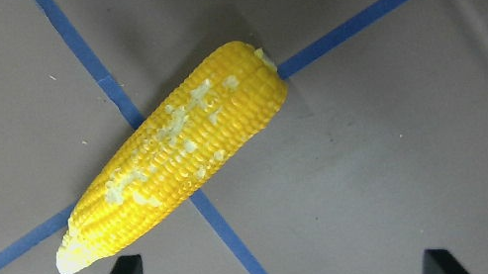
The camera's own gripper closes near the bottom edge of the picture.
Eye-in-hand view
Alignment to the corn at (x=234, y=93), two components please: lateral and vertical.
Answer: 18 mm to the left and 51 mm up
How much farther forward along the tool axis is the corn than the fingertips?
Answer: approximately 82 mm
